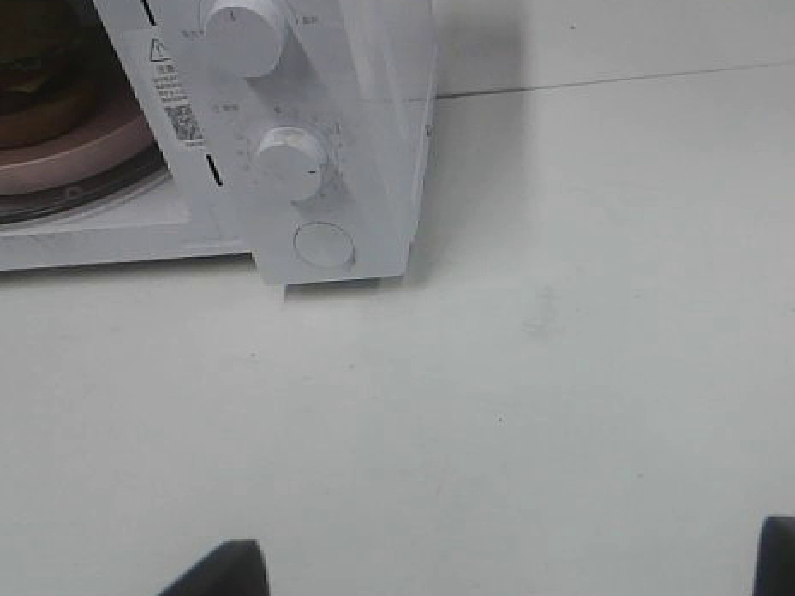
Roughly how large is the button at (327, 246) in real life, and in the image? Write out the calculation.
Actual span ~ 3.5 cm
Opposite edges: (295, 246), (353, 246)
Apparent span = 353 - 295 = 58 px
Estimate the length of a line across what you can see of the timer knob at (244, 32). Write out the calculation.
Actual span ~ 3.8 cm
Opposite edges: (204, 19), (284, 45)
Apparent span = sqrt((284 - 204)**2 + (45 - 19)**2) = 84 px
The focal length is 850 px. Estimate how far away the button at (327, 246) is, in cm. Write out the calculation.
Distance = focal length * actual span / apparent span = 850 * 3.5 / 58 = 51.3 cm
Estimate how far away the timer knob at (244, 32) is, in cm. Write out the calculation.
Distance = focal length * actual span / apparent span = 850 * 3.8 / 84 = 38.5 cm
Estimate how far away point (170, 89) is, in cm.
44.9
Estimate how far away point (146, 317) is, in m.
0.546
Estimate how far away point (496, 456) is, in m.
0.450
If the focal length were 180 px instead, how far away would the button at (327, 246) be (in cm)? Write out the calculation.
Distance = focal length * actual span / apparent span = 180 * 3.5 / 58 = 10.9 cm
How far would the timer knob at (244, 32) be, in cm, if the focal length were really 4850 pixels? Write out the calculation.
Distance = focal length * actual span / apparent span = 4850 * 3.8 / 84 = 219.4 cm
